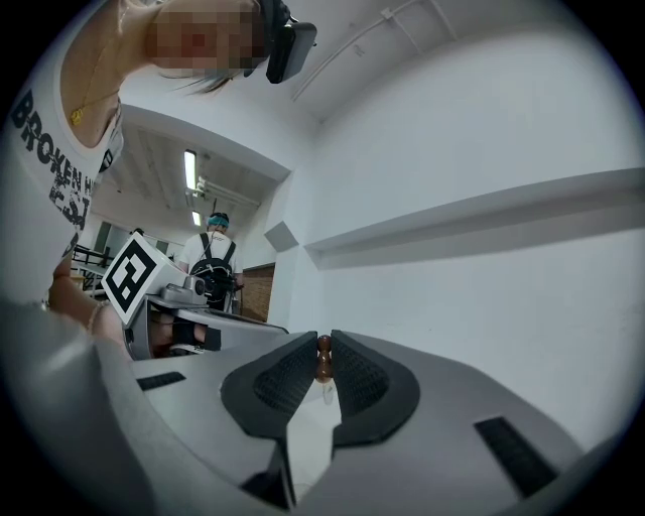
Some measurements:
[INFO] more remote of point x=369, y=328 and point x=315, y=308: Point x=315, y=308.
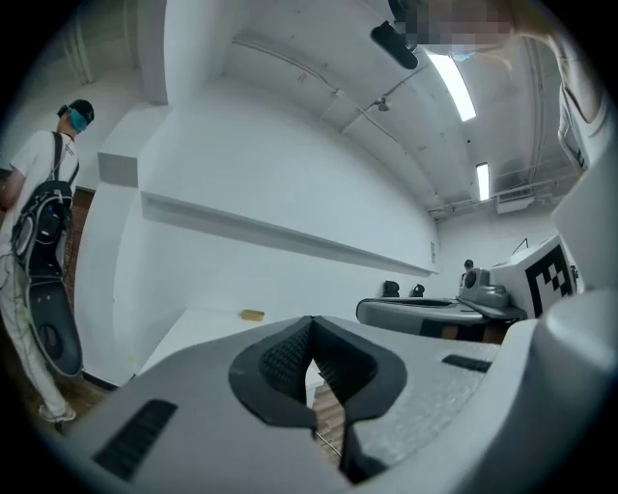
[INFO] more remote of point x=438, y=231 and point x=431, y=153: Point x=438, y=231.
